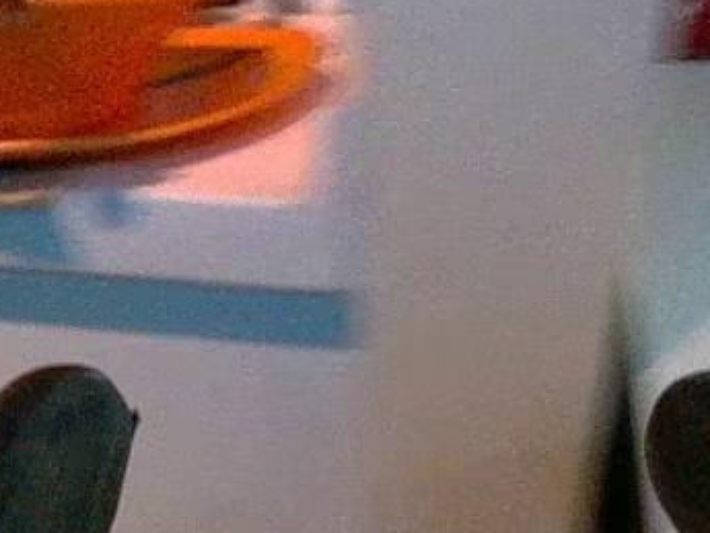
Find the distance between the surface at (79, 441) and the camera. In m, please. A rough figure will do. roughly 0.09 m
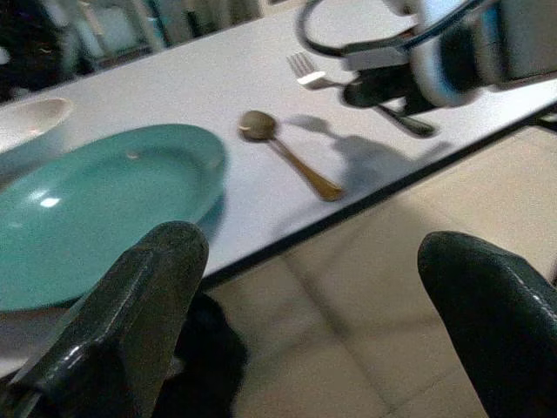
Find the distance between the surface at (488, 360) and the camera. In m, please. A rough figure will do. roughly 0.07 m
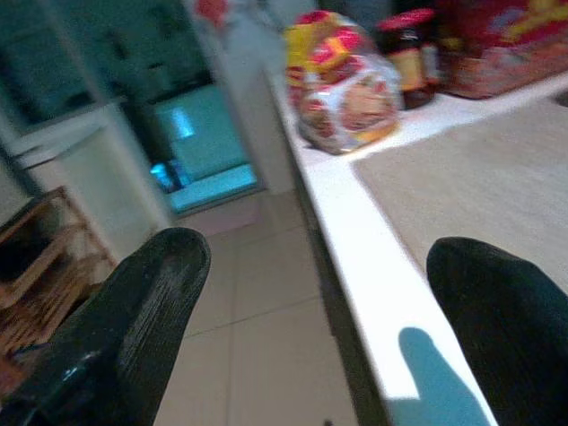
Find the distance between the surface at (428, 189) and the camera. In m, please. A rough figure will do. roughly 0.27 m
